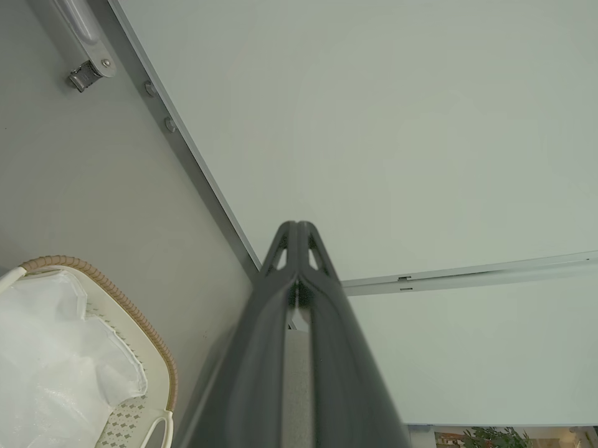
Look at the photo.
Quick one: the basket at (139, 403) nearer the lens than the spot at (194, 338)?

yes

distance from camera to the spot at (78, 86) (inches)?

19 inches

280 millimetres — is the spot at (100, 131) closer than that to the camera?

no

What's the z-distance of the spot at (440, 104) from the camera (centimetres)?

57 centimetres

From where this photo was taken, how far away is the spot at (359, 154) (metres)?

0.66 metres

